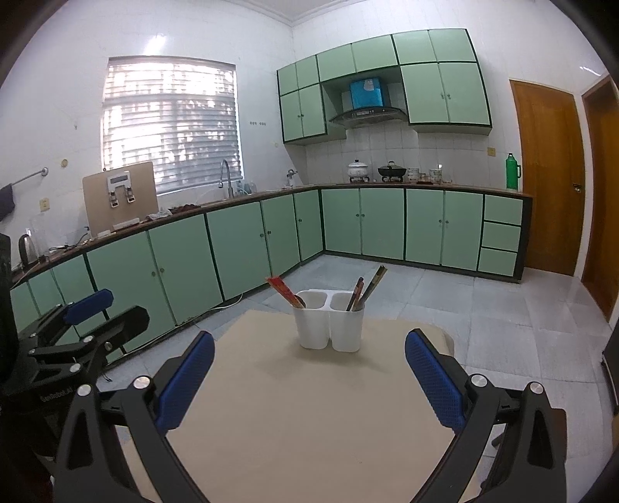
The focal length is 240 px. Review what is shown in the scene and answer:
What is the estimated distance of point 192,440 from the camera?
11.49 inches

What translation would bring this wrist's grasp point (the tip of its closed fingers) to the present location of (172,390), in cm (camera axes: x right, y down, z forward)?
(-5.4, 1.3, -5.8)

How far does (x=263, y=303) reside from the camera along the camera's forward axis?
1772 millimetres

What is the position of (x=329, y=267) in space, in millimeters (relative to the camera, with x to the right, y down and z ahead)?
(198, 44, 2339)

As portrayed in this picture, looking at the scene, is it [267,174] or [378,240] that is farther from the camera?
[267,174]

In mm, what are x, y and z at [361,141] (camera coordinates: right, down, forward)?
(621, -1466, 2534)

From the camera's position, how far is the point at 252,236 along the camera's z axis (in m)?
1.830

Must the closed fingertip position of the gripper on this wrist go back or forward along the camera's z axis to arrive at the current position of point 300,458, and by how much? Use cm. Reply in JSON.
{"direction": "forward", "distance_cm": 14.2}

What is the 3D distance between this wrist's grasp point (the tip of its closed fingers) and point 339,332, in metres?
0.379

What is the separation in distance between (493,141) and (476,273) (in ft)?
4.528

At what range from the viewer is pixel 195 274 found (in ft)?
4.929

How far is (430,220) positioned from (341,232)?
97.1cm

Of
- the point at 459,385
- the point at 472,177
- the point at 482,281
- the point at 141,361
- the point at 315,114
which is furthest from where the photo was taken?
the point at 315,114

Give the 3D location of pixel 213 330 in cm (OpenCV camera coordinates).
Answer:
(-64.4, 45.1, 146.3)

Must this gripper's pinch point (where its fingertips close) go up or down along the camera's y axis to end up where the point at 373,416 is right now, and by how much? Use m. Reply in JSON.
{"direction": "down", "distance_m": 0.224}

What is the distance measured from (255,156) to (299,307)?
2.359m

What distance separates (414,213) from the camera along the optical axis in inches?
77.65

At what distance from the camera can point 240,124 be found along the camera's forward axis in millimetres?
2131

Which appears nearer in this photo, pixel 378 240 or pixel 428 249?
pixel 428 249

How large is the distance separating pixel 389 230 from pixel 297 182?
4.522 feet

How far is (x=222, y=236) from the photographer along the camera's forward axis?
1.630 m

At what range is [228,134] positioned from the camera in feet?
6.776

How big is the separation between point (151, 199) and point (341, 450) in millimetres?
1711

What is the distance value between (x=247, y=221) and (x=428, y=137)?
205.0 centimetres

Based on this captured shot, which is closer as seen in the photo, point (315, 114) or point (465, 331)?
point (465, 331)

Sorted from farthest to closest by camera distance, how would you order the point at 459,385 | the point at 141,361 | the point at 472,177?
the point at 472,177
the point at 141,361
the point at 459,385

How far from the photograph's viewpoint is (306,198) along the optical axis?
2.344 metres
